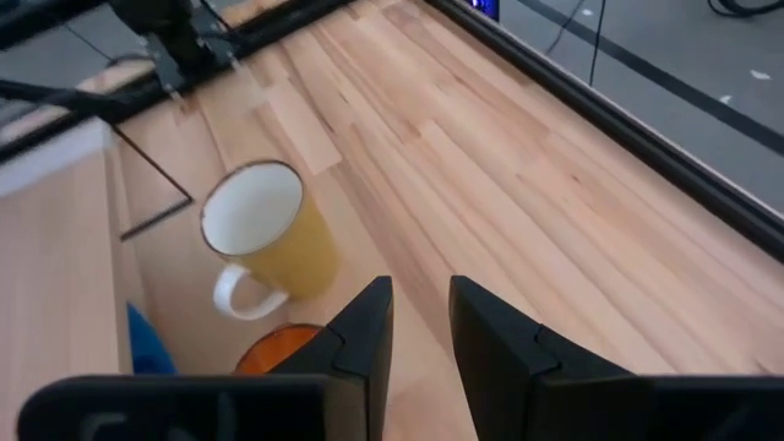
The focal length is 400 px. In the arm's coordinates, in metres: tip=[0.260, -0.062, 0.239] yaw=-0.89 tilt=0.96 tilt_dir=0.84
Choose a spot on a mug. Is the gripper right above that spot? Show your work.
Mug: pixel (265, 230)
Where the gripper would land: (473, 418)
Gap right in the picture ≈ -0.148 m
Gap up in the picture ≈ 0.130 m
Picture right, in the arm's axes = (cos(yaw), sin(yaw)) = (cos(-0.89), sin(-0.89)) = (0.629, -0.777)
Picture up, in the arm's axes = (-sin(yaw), cos(yaw)) = (0.777, 0.629)
Move = gap right · picture right + gap up · picture up = -0.148 · (0.629, -0.777) + 0.130 · (0.777, 0.629) = (0.008, 0.197) m
New position = tip + move = (0.260, -0.062) + (0.008, 0.197) = (0.268, 0.135) m
Length of the move = √(0.008² + 0.197²) = 0.197 m
Lined up (within 0.02 m)? 0.197 ≥ 0.02, so no
